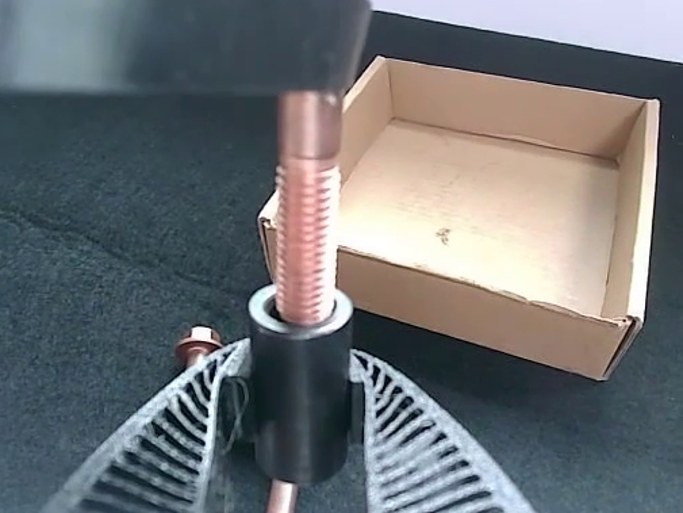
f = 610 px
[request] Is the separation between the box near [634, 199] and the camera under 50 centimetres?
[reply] Yep.
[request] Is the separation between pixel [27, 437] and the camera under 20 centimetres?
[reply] Nope.
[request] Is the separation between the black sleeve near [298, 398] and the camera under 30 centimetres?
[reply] Yep.
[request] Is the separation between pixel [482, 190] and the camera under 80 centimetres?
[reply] Yep.
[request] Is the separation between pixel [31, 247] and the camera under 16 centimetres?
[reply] Nope.
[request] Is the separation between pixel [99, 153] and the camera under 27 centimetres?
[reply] Nope.
